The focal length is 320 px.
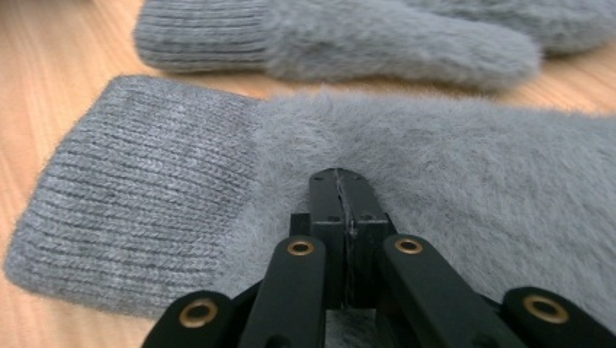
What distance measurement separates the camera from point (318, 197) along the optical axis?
0.089m

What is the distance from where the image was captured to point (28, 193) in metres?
0.132

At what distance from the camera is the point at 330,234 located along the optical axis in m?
0.078

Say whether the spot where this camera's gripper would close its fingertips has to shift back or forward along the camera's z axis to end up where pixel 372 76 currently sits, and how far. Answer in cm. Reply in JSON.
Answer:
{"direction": "forward", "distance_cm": 3.6}

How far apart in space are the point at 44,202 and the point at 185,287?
0.065 m

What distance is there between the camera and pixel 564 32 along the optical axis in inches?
5.37

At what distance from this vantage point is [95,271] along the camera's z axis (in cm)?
10.6

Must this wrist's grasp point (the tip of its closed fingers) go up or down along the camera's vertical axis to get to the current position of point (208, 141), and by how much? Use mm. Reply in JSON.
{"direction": "up", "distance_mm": 20}

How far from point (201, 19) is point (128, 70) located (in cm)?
5.6

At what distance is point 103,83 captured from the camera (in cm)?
15.7

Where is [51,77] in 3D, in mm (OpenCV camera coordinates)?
(-131, -50, 161)

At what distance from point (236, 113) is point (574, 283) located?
0.117 metres

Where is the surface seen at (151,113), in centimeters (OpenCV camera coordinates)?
(-5.5, -2.2, 11.1)

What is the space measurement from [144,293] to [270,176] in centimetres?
5.1

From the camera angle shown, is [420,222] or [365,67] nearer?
[420,222]

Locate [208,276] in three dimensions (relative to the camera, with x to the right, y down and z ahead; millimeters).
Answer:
(-28, 29, 89)

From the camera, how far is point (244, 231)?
0.096m

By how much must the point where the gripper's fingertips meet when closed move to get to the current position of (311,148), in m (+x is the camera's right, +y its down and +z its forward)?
(-0.007, -0.018, 0.000)

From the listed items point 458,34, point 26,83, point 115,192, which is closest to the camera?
point 115,192

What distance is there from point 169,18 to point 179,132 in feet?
0.196

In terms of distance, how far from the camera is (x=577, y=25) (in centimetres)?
13.3

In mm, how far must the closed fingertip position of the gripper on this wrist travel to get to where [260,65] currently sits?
71

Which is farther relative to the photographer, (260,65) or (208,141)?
(260,65)

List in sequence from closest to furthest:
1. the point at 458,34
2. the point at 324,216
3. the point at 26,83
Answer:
the point at 324,216 → the point at 458,34 → the point at 26,83

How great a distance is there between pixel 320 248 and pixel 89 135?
4.14 inches

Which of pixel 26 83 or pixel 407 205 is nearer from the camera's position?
pixel 407 205

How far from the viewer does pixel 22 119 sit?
0.490 feet
